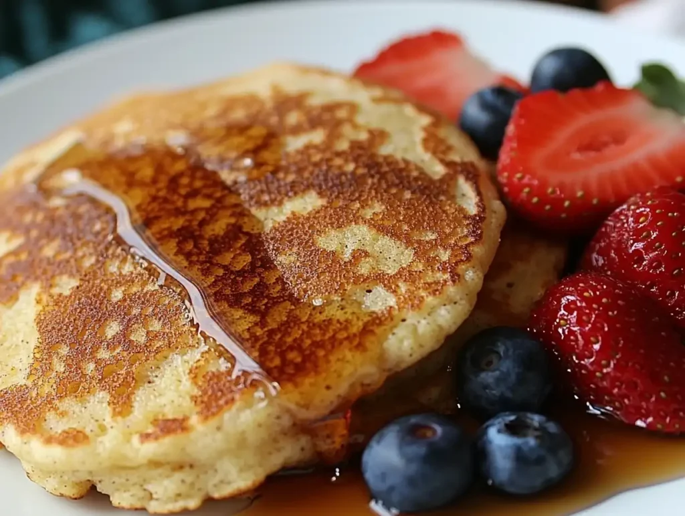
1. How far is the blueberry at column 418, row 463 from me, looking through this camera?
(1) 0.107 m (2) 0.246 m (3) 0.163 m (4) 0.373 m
3
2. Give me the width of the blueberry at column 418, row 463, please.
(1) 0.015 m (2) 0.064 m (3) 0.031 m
1
